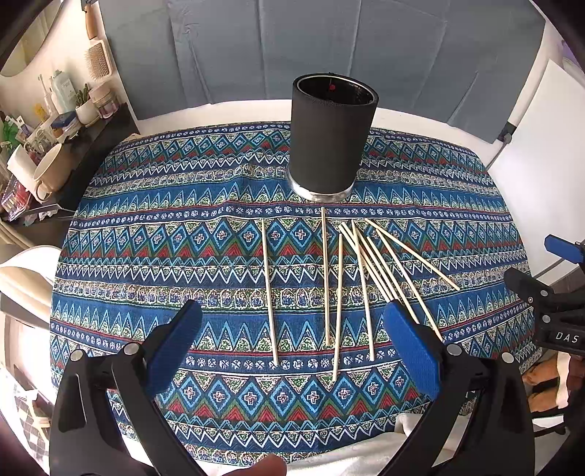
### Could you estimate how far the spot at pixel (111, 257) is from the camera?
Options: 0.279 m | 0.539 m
0.279 m

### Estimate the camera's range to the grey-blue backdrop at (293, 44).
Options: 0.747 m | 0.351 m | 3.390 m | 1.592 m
0.351 m

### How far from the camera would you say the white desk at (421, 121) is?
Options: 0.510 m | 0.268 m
0.510 m

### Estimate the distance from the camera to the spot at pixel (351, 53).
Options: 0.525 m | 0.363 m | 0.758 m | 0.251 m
0.363 m

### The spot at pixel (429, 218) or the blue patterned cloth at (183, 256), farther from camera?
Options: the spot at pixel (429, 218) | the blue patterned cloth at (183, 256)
the spot at pixel (429, 218)

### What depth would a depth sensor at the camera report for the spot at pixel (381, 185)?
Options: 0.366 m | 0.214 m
0.366 m

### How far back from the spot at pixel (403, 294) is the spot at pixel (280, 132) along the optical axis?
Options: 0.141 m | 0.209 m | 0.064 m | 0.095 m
0.141 m

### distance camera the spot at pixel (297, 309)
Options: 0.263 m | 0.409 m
0.263 m

